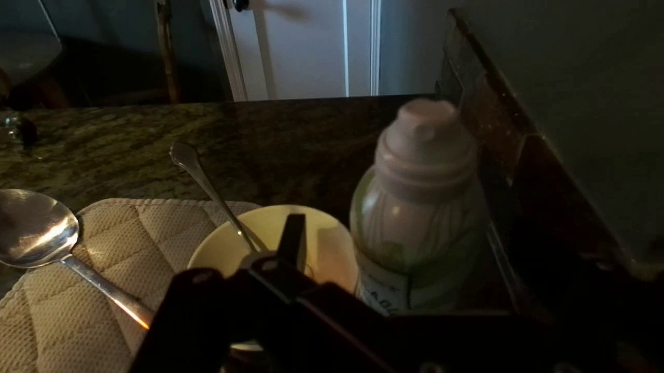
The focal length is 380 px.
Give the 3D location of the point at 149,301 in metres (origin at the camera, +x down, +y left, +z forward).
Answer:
(0.087, 0.142, 0.292)

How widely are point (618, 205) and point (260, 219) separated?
0.218 m

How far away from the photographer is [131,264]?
31.7 centimetres

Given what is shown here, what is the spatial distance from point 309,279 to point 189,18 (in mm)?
1959

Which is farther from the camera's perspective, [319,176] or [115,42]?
[115,42]

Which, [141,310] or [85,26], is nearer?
[141,310]

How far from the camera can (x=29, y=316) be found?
0.944 ft

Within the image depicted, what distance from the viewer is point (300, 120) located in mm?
496

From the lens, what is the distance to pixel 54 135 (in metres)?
0.501

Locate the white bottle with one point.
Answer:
(425, 179)

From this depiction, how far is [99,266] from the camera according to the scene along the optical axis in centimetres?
31.8

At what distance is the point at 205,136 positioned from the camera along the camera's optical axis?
48.3 centimetres

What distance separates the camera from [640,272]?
171mm

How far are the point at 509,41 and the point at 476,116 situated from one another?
0.234 feet

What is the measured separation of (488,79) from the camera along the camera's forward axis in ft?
1.115

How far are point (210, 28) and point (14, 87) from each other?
77.0cm

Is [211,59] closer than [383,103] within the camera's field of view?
No

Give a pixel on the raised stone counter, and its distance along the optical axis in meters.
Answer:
(290,155), 0.441 meters

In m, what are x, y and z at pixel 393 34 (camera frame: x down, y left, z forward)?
(-0.558, -0.214, 1.382)
